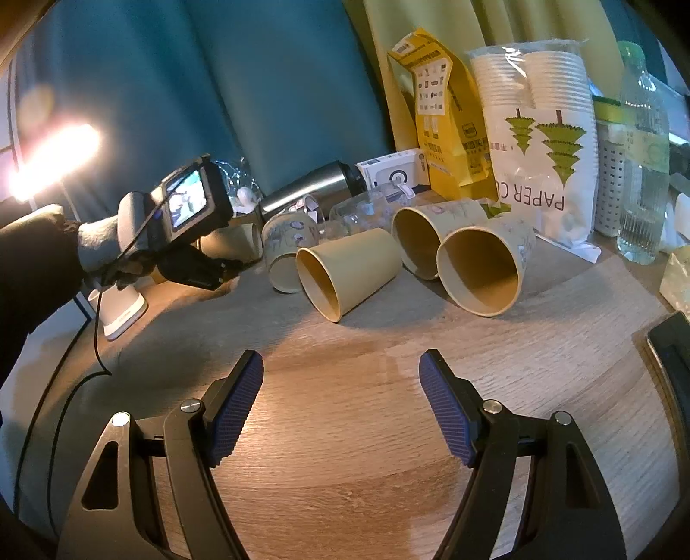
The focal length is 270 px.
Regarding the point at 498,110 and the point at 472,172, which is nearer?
the point at 498,110

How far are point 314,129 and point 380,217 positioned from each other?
22.9 centimetres

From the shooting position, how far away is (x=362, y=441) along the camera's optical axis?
146mm

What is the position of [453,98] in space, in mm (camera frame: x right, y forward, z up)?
(144, 259, 238)

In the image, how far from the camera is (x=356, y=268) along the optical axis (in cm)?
21.8

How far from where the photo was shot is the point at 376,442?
14.3 cm

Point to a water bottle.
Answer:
(643, 151)

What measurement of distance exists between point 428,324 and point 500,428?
0.496ft

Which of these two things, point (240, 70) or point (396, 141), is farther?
point (396, 141)

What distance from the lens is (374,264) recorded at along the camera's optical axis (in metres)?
0.230

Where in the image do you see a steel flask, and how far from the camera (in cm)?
(311, 185), 40.9 cm

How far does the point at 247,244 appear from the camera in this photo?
36.0cm

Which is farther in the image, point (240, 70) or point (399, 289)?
point (240, 70)

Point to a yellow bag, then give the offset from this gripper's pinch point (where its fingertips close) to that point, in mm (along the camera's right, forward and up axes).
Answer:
(436, 116), offset (132, 175, 270)

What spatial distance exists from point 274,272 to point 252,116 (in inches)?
11.75

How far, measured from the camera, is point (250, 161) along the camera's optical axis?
1.443ft

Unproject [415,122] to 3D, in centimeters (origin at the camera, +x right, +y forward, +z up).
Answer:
(13.0, 39.8, 28.4)

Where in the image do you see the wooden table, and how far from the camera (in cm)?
(345, 474), 12.9 cm

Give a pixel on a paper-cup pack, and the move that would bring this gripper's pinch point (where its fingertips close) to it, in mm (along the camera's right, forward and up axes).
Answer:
(535, 129), offset (196, 54, 193)

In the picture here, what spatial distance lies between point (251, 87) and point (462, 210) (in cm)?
38.4

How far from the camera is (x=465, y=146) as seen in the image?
297 millimetres

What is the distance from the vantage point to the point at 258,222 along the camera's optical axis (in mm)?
422
